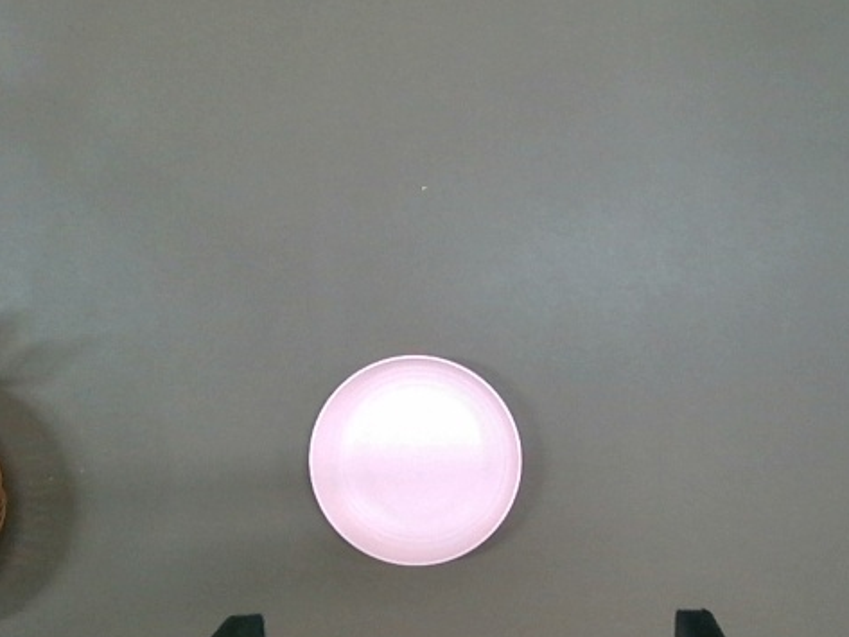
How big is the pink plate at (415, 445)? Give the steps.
True span ≈ 19.8 cm
Edge pixels: (309, 460), (521, 460)
Apparent span = 521 - 309 = 212 px
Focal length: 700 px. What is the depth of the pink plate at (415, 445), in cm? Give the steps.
Depth = focal length · true span / apparent span = 700 · 19.8 / 212 = 65.4 cm
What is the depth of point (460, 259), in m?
0.66
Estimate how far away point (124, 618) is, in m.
0.67
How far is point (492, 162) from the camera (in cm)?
66.0
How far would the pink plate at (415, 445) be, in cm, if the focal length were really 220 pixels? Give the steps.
Depth = focal length · true span / apparent span = 220 · 19.8 / 212 = 20.5 cm
